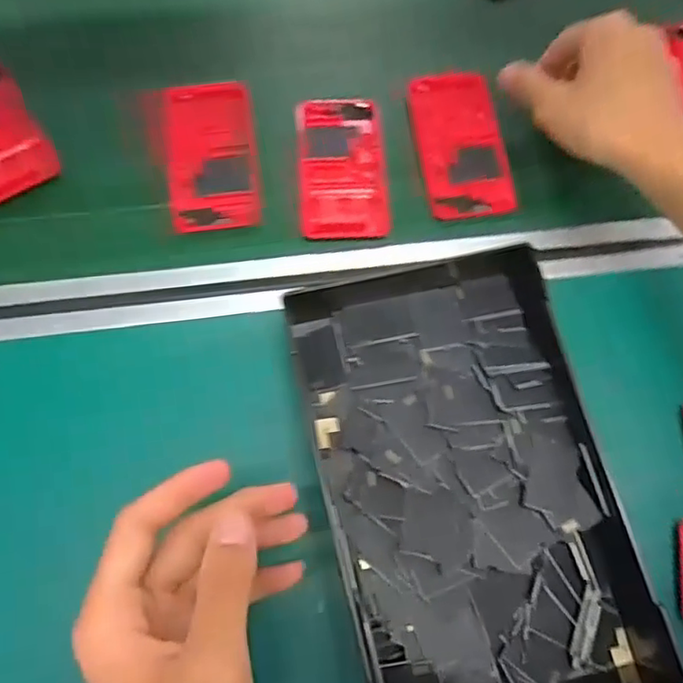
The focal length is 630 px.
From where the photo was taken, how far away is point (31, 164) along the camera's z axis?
44.7 cm

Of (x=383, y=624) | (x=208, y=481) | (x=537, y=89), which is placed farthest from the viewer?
(x=537, y=89)

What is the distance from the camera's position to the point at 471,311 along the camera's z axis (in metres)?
0.41

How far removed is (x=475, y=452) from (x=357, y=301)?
125mm

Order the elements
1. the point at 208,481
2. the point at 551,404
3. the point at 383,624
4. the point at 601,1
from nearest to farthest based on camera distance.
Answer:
the point at 208,481 < the point at 383,624 < the point at 551,404 < the point at 601,1

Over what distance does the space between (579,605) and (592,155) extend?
272 mm

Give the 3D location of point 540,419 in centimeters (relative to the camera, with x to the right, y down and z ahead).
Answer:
(11.9, 4.7, 37.4)

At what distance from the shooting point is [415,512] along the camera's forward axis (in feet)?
1.16

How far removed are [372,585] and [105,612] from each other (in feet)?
0.47

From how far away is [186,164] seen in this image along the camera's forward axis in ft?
1.51

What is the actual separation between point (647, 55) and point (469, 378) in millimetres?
222

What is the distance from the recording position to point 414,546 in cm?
34.6

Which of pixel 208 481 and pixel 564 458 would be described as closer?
pixel 208 481

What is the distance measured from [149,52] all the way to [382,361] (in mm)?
550

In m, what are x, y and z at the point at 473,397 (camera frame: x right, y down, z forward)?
(0.080, 0.034, 0.379)

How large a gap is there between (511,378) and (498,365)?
0.01 meters

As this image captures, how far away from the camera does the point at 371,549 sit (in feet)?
1.13

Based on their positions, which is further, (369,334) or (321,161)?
(321,161)

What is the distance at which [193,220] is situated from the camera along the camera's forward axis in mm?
446

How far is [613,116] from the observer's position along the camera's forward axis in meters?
0.39

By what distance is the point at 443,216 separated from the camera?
0.46 metres

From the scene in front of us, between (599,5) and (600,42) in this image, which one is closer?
(600,42)

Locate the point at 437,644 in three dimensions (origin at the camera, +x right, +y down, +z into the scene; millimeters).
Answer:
(53, 165, 341)
